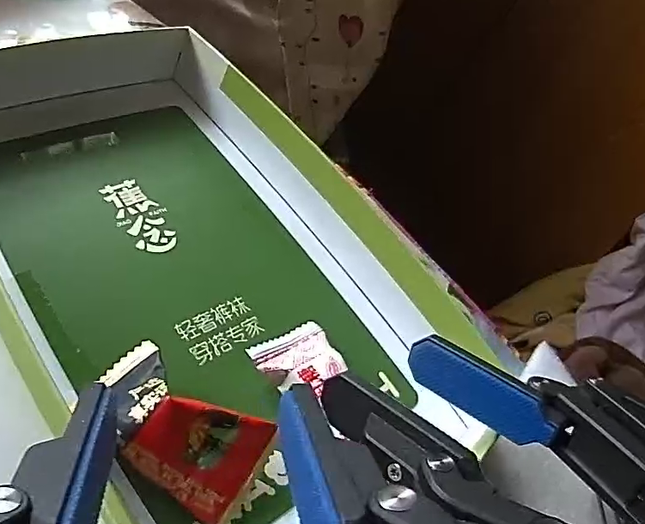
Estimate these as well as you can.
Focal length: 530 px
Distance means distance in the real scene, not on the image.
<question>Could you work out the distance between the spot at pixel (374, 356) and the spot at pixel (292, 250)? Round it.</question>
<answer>6 cm</answer>
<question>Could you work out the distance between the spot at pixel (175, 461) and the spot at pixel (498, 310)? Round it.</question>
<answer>86 cm</answer>
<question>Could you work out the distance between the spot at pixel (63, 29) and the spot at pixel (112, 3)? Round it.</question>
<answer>6 cm</answer>
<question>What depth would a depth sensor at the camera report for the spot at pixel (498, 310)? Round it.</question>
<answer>92 cm</answer>
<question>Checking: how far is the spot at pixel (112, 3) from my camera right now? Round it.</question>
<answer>32 cm</answer>
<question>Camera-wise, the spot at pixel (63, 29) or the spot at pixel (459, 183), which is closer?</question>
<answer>the spot at pixel (63, 29)</answer>
